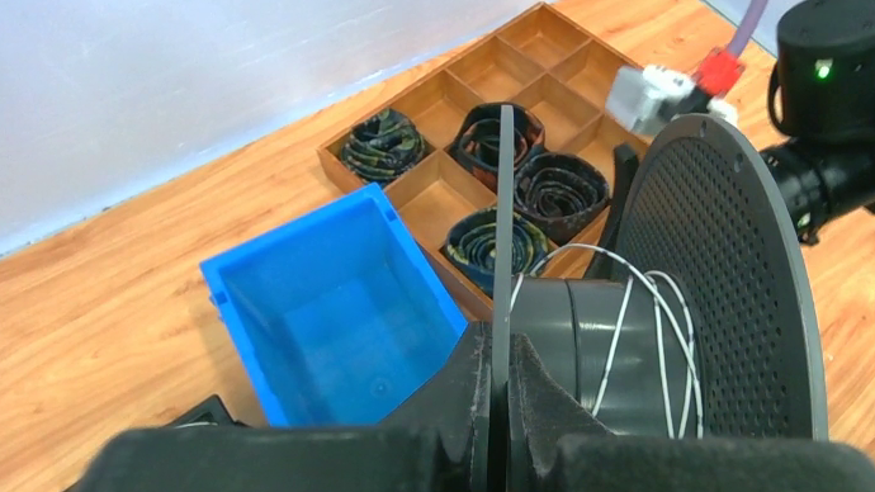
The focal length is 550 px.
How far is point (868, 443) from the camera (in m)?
0.496
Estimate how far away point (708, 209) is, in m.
0.159
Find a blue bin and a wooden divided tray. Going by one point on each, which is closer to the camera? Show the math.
Blue bin: at (341, 317), depth ≈ 51.9 cm
Wooden divided tray: at (543, 66), depth ≈ 63.1 cm
Compare the depths: 51.9 < 63.1
Closer to the camera: blue bin
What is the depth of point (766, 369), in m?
0.126
